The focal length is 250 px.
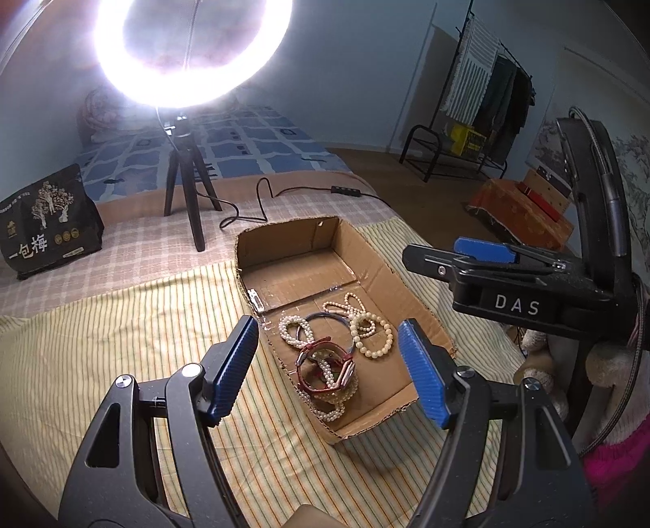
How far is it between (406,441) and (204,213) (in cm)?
46.9

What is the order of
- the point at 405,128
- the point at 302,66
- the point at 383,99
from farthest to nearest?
the point at 405,128, the point at 383,99, the point at 302,66

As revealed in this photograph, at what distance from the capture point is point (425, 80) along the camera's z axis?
5.352 feet

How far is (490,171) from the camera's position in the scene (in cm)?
253.9

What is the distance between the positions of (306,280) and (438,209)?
1.367 metres

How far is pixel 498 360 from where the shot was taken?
0.305 m

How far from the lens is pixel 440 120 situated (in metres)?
1.925

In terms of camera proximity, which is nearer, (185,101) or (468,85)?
(185,101)

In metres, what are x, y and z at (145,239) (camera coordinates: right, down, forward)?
(-0.299, -0.028, 0.336)

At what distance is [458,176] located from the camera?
6.823 ft

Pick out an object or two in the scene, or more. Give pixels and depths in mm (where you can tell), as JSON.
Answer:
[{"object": "pearl necklace", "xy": [329, 400]}, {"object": "black tripod", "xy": [187, 191], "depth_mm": 320}, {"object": "red-strapped watch", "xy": [325, 364], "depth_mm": 244}, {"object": "blue bangle", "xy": [321, 319]}, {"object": "black snack bag", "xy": [49, 228]}, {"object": "open cardboard box", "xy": [380, 268], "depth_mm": 325}]

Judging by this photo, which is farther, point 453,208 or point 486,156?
point 486,156

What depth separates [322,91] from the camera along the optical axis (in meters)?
1.451

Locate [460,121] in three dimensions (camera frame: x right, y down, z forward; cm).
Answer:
(108.2, -109.3, 159.8)

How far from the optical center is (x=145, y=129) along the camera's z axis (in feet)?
2.393

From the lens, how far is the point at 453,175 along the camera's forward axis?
206.1 cm

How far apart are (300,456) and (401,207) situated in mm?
1313

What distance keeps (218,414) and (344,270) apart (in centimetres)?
31.3
